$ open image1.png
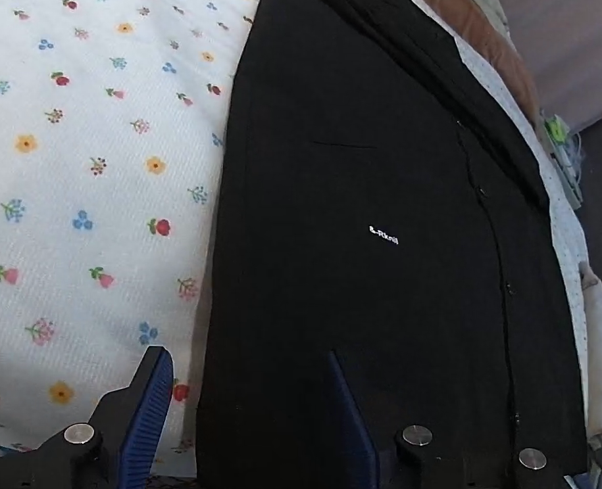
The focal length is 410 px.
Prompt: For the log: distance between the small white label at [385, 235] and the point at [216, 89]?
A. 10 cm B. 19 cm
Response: A. 10 cm

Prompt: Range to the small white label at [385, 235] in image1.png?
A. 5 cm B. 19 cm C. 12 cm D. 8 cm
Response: B. 19 cm

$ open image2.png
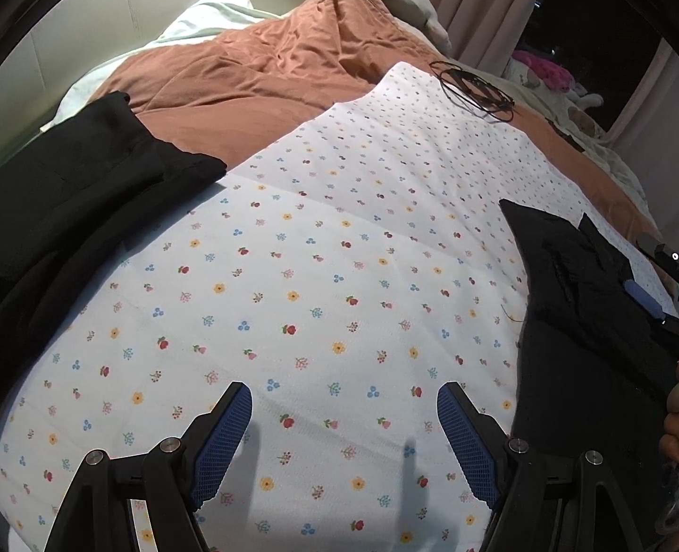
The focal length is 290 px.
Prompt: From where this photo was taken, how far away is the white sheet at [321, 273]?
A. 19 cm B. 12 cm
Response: A. 19 cm

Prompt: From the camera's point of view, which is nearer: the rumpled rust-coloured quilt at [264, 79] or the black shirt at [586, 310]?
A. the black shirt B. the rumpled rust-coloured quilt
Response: A. the black shirt

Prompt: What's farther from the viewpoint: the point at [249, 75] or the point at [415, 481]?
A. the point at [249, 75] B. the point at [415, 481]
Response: A. the point at [249, 75]

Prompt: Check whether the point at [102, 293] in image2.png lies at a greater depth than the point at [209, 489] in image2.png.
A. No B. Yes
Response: B. Yes

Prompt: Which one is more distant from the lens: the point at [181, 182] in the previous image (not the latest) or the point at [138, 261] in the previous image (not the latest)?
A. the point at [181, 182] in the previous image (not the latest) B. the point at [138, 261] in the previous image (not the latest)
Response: A. the point at [181, 182] in the previous image (not the latest)

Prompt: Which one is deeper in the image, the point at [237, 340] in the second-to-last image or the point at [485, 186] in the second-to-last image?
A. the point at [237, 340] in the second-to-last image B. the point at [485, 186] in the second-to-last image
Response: B. the point at [485, 186] in the second-to-last image

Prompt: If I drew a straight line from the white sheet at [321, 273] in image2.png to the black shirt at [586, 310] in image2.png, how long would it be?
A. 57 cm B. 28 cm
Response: B. 28 cm

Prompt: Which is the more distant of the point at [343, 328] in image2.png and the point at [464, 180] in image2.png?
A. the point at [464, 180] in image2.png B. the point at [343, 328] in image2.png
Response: A. the point at [464, 180] in image2.png

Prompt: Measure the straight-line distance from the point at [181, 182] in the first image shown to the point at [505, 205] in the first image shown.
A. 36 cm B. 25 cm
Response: A. 36 cm

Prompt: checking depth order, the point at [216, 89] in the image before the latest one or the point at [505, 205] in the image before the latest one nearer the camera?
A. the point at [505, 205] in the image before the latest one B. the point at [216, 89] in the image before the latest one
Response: B. the point at [216, 89] in the image before the latest one

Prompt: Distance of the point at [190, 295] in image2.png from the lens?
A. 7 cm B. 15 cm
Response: B. 15 cm

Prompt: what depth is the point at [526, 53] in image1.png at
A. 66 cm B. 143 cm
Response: B. 143 cm

